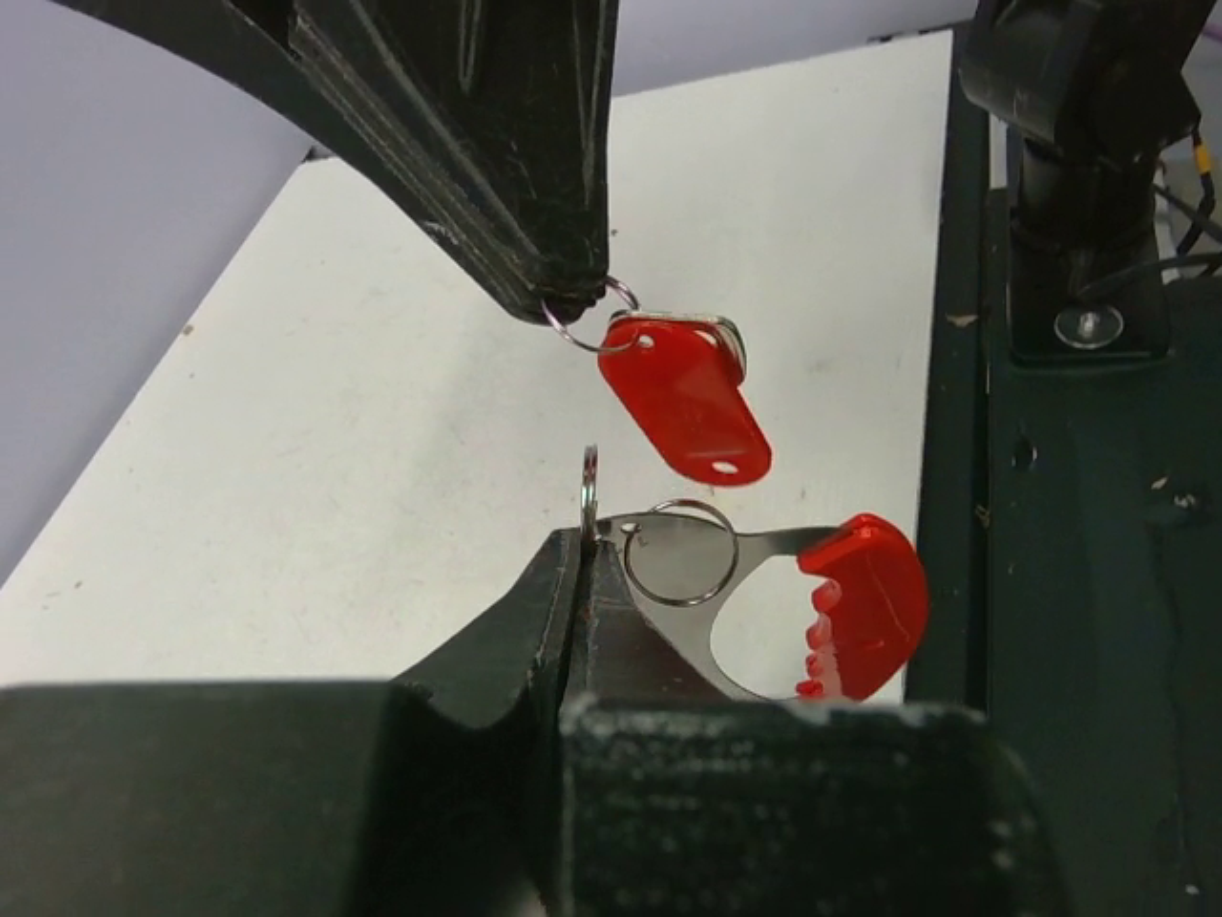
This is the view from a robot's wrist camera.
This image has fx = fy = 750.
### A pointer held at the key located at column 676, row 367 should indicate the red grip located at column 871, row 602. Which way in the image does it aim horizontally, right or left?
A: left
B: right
B

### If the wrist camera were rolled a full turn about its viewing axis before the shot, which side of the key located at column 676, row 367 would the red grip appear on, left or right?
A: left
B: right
B

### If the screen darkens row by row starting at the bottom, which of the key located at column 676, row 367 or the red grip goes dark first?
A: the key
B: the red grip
B

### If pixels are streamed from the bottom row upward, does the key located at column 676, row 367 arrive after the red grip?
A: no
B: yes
B

